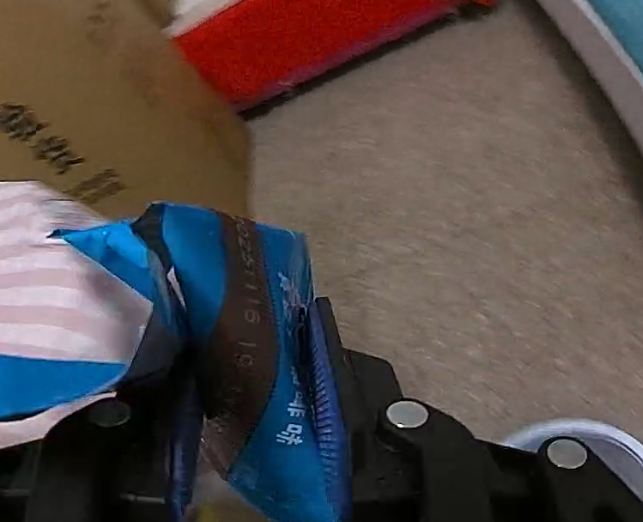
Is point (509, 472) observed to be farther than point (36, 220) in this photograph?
No

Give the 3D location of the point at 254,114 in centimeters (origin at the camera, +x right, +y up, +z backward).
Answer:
(-19.3, 42.6, -149.5)

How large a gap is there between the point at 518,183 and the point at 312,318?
0.961 m

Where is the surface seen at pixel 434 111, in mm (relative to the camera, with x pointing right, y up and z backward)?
(267, 338, -1171)

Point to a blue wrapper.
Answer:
(246, 339)

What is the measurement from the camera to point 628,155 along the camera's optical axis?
878mm

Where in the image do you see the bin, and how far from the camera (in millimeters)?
(634, 455), 457 millimeters

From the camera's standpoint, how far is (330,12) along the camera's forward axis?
1185 mm

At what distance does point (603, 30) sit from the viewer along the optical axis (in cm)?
54.9

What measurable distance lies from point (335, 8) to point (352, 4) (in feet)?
0.142

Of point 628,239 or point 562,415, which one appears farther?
point 628,239

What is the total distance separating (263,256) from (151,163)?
105.9cm

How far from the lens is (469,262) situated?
37.75 inches

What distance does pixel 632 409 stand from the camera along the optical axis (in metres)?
0.691

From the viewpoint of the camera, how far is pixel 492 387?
82.6 cm

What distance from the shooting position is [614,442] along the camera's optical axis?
1.567 feet

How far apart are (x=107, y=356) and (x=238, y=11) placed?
1122 mm

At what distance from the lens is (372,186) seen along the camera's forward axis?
3.798ft

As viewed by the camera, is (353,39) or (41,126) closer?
(41,126)
